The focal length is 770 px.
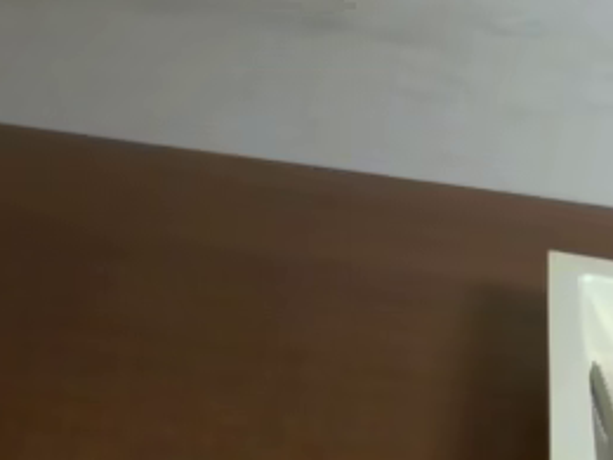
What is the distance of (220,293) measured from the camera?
47.1 cm

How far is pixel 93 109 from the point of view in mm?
676

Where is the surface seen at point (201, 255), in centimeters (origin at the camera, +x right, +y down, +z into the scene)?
(-6.7, 1.7, 51.1)

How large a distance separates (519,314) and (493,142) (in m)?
0.189

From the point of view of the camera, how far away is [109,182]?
60.1 cm

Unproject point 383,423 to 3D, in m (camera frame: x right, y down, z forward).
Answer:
(0.038, 0.094, 0.370)

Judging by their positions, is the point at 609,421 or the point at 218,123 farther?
the point at 218,123

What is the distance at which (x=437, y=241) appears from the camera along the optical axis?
536mm

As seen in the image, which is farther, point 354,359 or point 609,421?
point 354,359

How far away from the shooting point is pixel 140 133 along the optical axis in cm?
67.4

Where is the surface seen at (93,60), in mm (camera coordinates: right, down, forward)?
(-173, -140, 656)

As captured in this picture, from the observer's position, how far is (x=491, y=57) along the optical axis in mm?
572

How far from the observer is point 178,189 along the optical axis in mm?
596

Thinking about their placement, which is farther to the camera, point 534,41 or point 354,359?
point 534,41

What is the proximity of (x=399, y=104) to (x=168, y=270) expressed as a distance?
0.232m

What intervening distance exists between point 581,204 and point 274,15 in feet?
0.933

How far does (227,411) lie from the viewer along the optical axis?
0.378m

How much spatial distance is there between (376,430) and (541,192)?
31.3 centimetres

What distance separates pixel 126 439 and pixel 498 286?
247mm

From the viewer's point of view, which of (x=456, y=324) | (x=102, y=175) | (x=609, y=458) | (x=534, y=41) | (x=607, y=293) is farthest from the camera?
(x=102, y=175)

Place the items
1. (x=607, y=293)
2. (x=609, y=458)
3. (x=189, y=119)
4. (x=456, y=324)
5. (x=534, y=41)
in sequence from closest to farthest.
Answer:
(x=609, y=458)
(x=607, y=293)
(x=456, y=324)
(x=534, y=41)
(x=189, y=119)

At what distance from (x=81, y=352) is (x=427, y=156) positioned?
0.321 meters

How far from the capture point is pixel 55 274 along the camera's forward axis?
0.486 m
